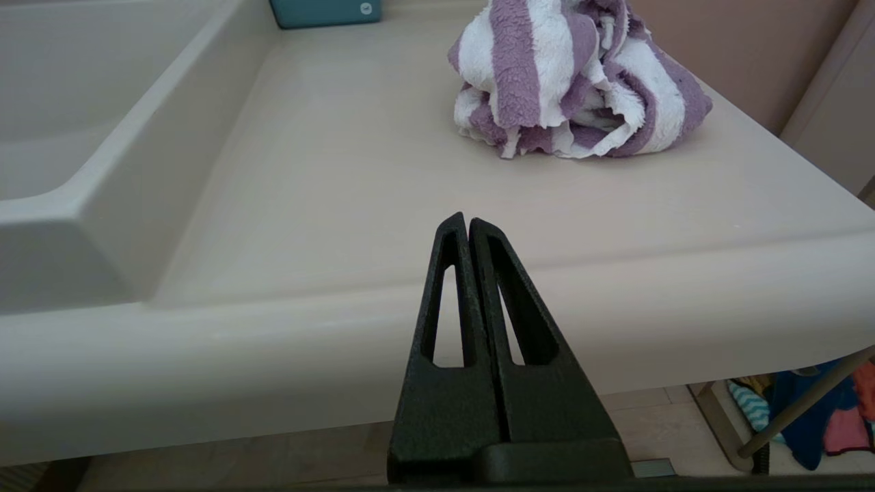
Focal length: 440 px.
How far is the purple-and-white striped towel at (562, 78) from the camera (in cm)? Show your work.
True size: about 13.7 cm
Endpoints: (464, 79), (694, 77)
Apparent size = sqrt((694 - 464)^2 + (79 - 77)^2) = 230 px
Distance = focal length * true size / apparent size = 440 * 13.7 / 230 = 26.2 cm
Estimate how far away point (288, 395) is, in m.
0.190
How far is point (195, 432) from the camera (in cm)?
20.1
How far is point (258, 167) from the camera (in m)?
0.273
